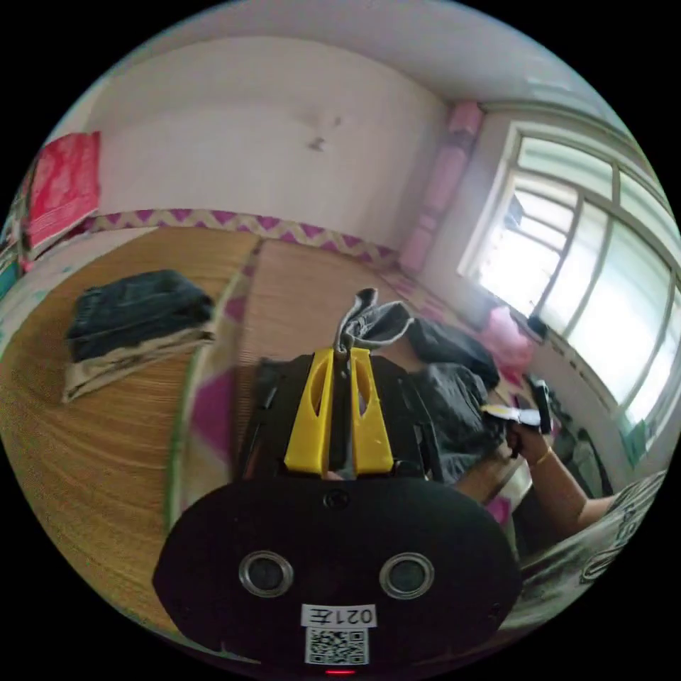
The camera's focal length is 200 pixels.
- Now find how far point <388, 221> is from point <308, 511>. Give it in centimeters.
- About 214.8 cm, straight-line.
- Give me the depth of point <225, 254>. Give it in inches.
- I'd estimate 35.6 in.
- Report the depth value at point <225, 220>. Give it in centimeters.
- 130.1 cm or so.
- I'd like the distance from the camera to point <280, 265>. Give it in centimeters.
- Approximately 100.5 cm.
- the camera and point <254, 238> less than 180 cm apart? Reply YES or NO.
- YES
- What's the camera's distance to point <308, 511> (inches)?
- It's about 1.7 in away.
